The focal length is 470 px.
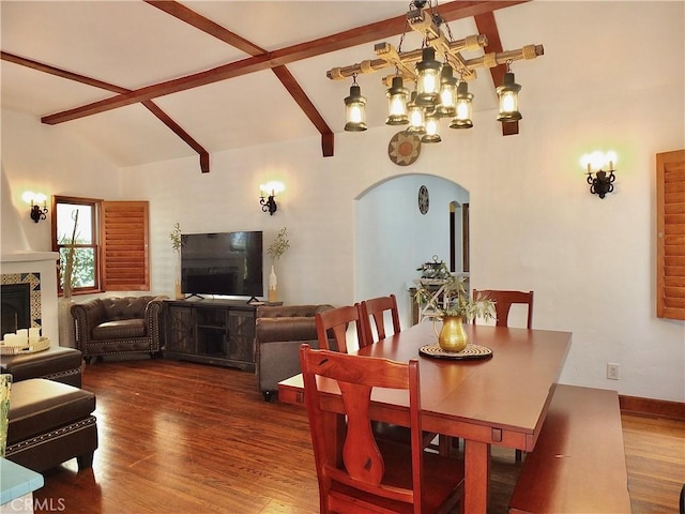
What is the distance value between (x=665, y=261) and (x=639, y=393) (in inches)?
44.4

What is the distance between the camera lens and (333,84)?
4707 mm

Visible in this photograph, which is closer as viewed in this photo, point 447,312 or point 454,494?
point 454,494

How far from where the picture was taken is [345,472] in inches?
70.9

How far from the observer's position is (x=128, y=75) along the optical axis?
489cm

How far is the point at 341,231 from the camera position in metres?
5.51

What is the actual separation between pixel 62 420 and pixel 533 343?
115 inches

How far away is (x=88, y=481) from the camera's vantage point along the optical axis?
9.47 feet

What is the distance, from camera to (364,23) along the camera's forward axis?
377 centimetres

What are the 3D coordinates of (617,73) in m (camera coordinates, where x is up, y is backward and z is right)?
(1.50, -3.83, 2.25)

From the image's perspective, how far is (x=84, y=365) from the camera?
561cm

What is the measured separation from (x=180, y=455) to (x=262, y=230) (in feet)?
10.8

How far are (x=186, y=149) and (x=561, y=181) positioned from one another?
15.7 feet

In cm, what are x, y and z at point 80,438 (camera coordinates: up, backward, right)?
(-116, -299, -167)

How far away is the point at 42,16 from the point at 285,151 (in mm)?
2757

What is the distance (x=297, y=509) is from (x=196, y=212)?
4.81m

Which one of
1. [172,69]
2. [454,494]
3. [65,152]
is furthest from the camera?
[65,152]

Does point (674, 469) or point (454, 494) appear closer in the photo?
point (454, 494)

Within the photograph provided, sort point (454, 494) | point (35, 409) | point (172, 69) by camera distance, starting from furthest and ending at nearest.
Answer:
point (172, 69) > point (35, 409) > point (454, 494)

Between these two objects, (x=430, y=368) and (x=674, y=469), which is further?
(x=674, y=469)

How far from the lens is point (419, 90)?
83.9 inches

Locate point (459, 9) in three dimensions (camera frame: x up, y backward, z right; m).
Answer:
(1.76, -3.32, 0.83)

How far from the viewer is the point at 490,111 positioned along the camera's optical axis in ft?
14.9
